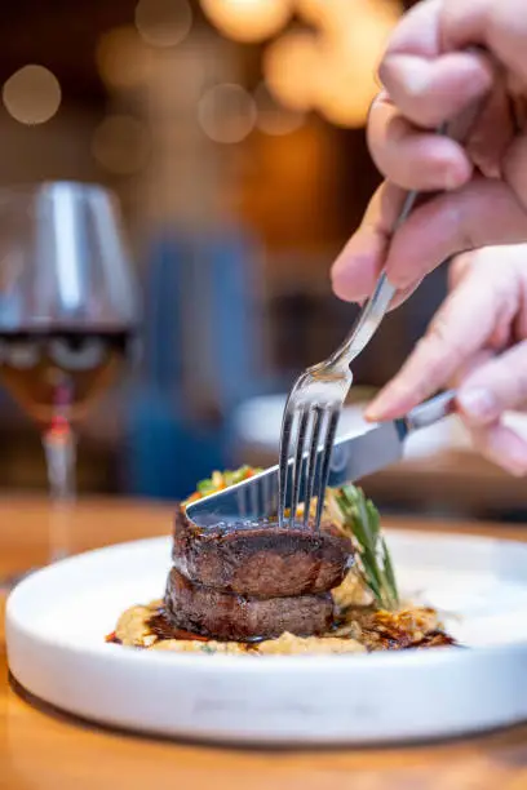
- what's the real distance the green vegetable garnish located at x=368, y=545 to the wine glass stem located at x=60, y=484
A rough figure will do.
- approx. 23 cm
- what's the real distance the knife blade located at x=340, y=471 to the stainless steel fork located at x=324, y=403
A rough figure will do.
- approx. 9 cm
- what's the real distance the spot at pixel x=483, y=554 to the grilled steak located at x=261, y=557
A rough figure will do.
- approx. 16 cm
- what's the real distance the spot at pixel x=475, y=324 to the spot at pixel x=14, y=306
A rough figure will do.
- approx. 24 cm
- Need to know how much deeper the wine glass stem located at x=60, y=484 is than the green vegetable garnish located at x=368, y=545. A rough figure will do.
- approx. 16 cm
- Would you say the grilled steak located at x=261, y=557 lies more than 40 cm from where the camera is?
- yes
